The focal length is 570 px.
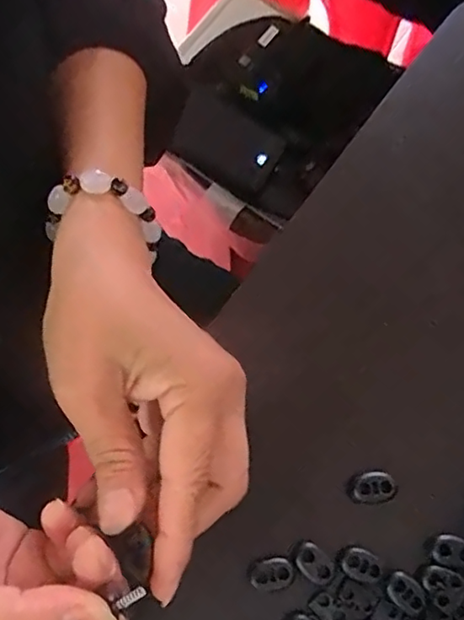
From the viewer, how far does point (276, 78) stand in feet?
2.205

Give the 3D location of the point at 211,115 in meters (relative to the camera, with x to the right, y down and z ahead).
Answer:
(-0.024, -0.211, 0.673)

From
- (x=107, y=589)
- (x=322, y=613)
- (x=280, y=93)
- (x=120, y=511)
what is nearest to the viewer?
(x=107, y=589)

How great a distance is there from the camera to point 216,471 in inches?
8.55

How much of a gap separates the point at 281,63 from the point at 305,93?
44mm

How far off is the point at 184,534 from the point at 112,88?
239 mm

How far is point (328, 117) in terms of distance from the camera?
25.93 inches

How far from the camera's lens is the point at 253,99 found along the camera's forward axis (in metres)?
0.667

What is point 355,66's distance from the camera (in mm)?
703

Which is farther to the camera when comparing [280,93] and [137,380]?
[280,93]

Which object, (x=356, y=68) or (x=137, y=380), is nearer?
(x=137, y=380)

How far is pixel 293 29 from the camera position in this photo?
2.341ft

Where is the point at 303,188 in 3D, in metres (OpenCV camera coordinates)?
(0.076, -0.127, 0.645)

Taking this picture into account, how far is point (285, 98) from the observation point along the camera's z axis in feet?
2.185

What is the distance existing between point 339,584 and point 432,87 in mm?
329

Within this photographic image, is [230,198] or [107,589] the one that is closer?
[107,589]

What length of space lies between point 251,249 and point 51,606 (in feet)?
1.721

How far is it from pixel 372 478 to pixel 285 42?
56.5cm

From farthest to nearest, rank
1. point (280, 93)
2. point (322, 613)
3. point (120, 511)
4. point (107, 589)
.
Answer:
point (280, 93), point (322, 613), point (120, 511), point (107, 589)

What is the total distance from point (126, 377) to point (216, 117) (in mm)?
511

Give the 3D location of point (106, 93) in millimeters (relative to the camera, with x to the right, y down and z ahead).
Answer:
(-67, -112, 317)

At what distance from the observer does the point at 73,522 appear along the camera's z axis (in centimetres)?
20.4

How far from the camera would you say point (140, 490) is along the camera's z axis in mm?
205
